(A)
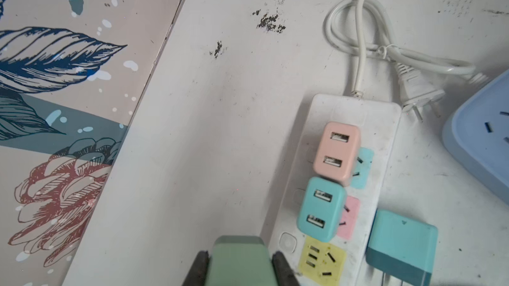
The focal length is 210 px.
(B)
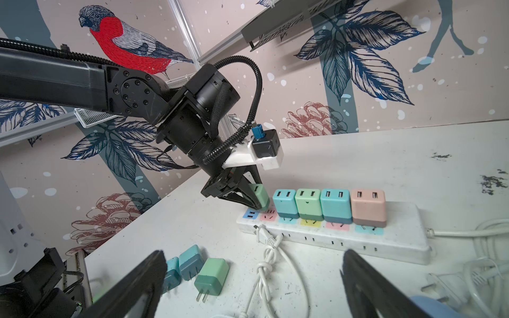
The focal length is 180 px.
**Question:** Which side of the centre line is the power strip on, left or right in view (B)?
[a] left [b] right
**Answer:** b

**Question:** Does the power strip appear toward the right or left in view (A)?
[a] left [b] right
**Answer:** b

